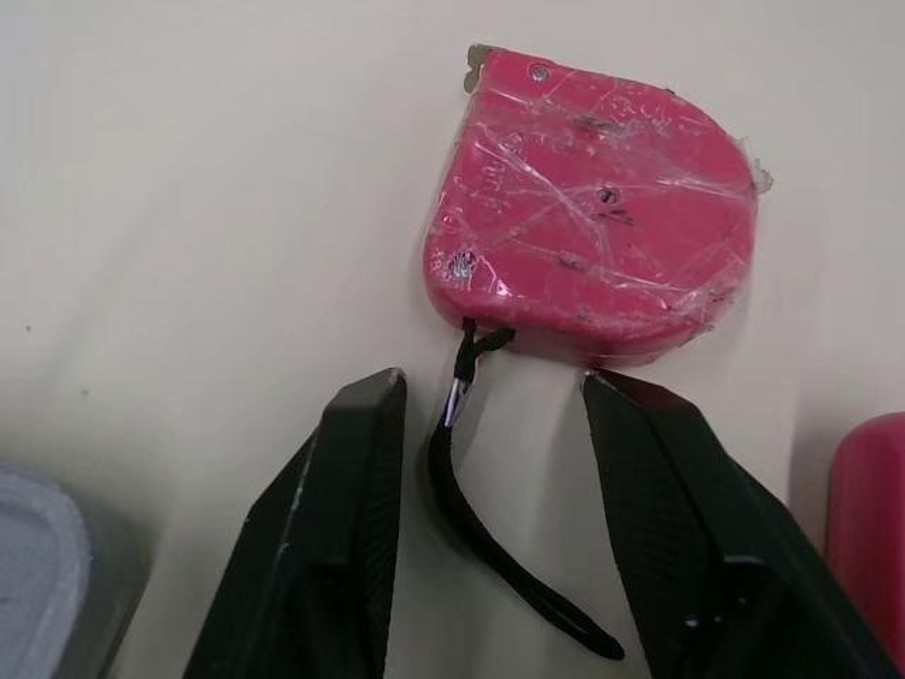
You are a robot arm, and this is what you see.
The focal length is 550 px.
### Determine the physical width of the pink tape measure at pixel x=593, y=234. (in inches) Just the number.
2.3

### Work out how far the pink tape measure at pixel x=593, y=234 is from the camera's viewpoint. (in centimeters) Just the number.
10.1

